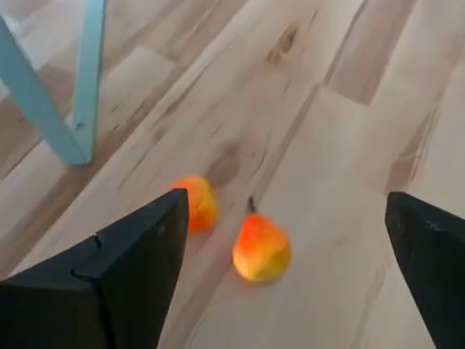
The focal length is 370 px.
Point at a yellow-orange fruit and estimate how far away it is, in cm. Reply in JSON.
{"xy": [201, 199], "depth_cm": 19.6}
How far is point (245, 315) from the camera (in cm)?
19.5
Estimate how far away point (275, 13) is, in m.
0.317
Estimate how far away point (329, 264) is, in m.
0.213
